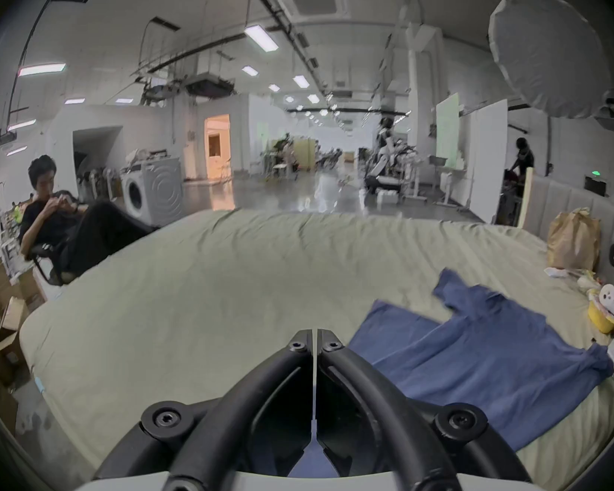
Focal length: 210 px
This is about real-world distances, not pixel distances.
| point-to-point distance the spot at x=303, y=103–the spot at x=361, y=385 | 27 ft. |
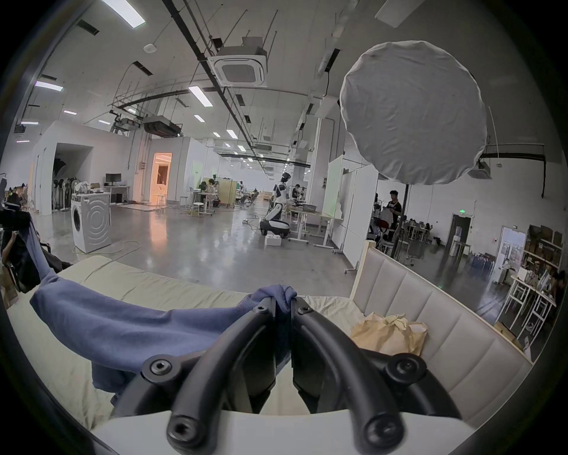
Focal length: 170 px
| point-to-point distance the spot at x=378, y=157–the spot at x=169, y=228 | 14 ft. |
